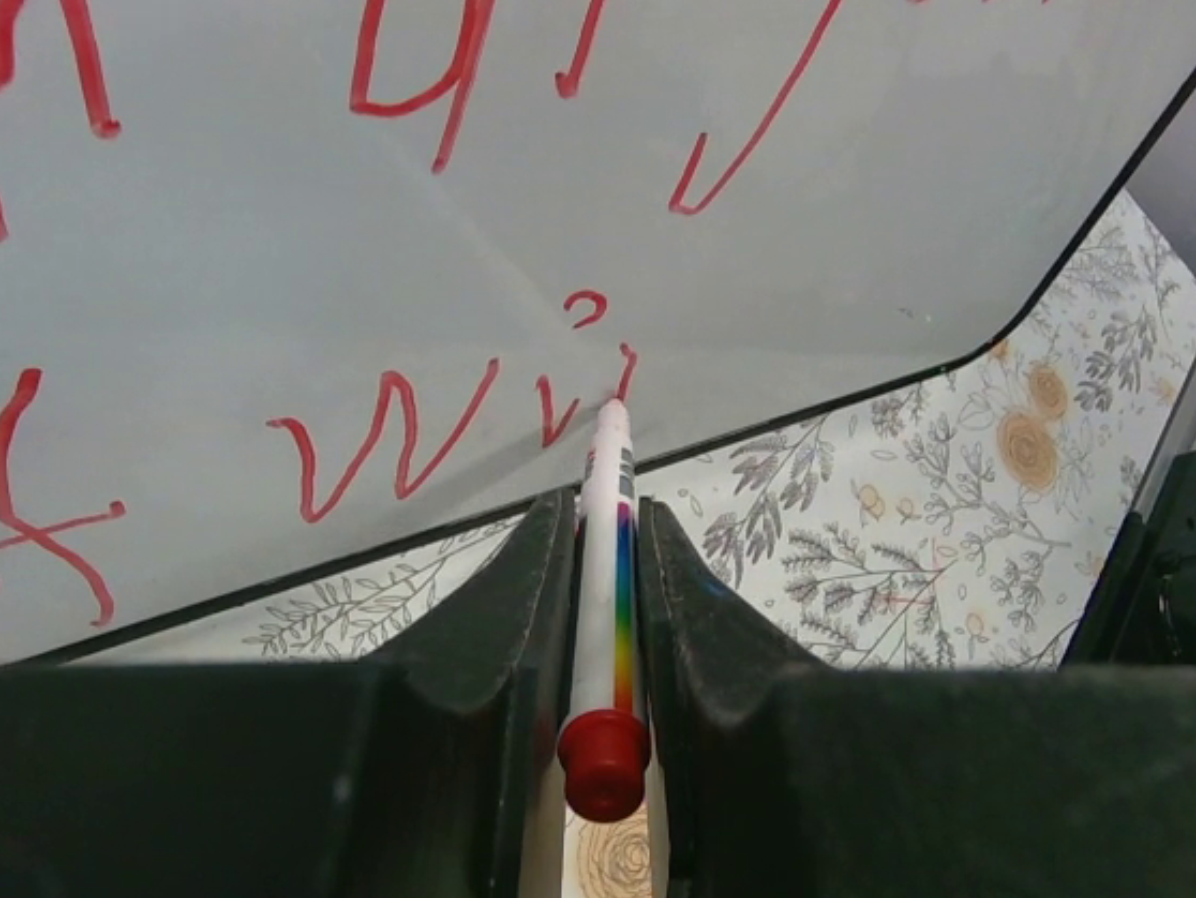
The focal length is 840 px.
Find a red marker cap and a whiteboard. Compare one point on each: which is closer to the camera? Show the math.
Red marker cap: at (601, 749), depth ~ 8.6 cm
Whiteboard: at (292, 208), depth ~ 12.9 cm
Depths: 8.6 < 12.9
Answer: red marker cap
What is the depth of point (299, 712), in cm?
3.3
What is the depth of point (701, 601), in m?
0.095
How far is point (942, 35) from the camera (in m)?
0.169
